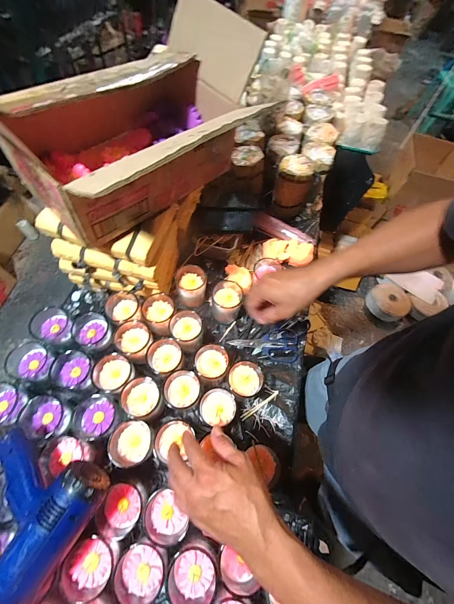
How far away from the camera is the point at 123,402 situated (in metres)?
0.49

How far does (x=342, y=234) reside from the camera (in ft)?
5.19

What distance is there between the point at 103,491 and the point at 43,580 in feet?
0.38

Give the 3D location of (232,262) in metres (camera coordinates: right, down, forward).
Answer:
(0.016, -0.108, 0.706)

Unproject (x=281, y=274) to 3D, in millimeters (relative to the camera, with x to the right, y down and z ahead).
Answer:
(89, -46, 424)

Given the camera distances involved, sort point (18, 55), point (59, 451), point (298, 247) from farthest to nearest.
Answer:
point (18, 55) → point (298, 247) → point (59, 451)

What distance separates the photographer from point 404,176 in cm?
150.9

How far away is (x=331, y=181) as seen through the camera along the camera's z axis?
1.11 m

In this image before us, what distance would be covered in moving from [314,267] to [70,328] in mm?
505

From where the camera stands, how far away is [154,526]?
403 millimetres

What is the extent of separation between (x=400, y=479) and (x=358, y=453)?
0.06m

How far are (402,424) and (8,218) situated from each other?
185.1 centimetres

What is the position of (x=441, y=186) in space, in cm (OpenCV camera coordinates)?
(112.4, -60.8, 136.3)

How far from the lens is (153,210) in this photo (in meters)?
0.48

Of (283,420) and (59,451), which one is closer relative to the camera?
(59,451)

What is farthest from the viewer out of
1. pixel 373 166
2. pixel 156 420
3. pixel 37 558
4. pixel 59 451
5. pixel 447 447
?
pixel 373 166

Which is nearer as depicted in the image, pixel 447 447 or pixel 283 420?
pixel 447 447

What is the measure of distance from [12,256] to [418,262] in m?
1.83

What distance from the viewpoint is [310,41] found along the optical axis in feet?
4.02

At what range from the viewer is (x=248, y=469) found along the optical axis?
0.992 ft

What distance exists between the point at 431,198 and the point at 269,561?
176.8 centimetres

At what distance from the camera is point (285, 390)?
22.61 inches
